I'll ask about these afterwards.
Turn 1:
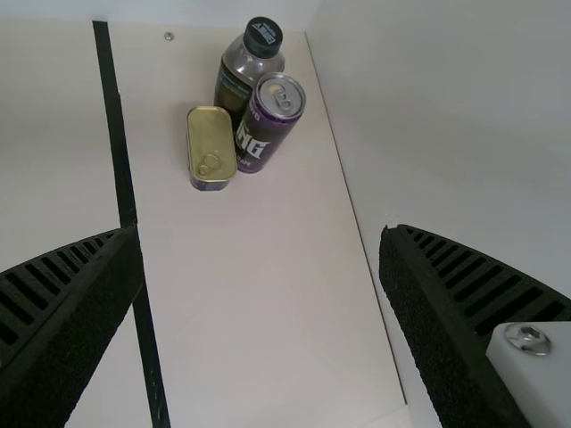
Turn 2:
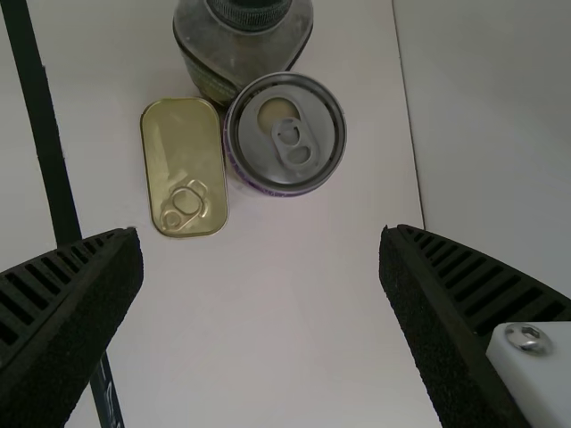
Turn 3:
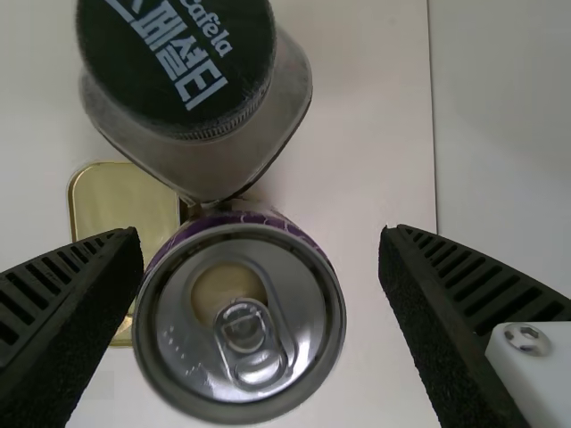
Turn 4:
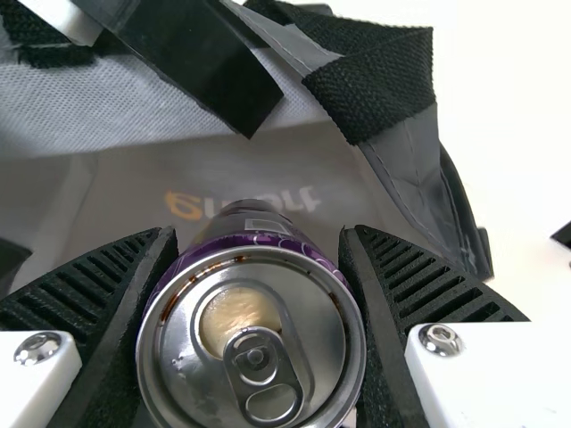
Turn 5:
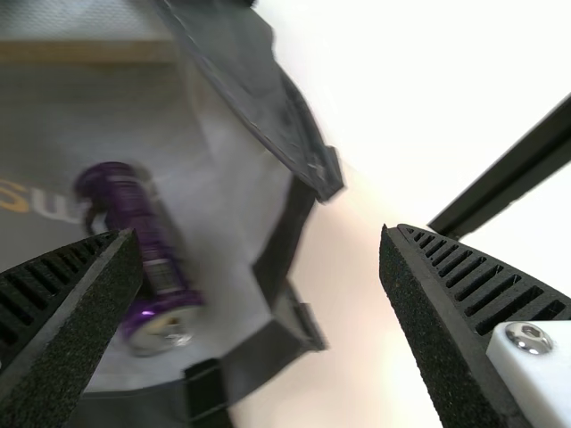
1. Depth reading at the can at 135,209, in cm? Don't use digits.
Twenty-six centimetres.
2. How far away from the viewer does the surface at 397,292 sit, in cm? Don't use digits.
Ten centimetres.
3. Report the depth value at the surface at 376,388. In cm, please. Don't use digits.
Thirty centimetres.
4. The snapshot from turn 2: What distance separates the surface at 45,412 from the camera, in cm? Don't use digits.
Seven centimetres.
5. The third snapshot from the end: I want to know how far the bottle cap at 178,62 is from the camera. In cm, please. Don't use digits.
Seven centimetres.
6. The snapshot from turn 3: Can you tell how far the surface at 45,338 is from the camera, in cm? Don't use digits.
Seven centimetres.
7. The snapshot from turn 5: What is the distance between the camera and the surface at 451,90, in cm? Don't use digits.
Thirty-two centimetres.
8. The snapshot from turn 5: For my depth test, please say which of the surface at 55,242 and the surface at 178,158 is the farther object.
The surface at 178,158.
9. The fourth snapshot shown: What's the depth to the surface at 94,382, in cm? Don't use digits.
Six centimetres.
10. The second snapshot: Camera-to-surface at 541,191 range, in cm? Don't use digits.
Twenty-one centimetres.
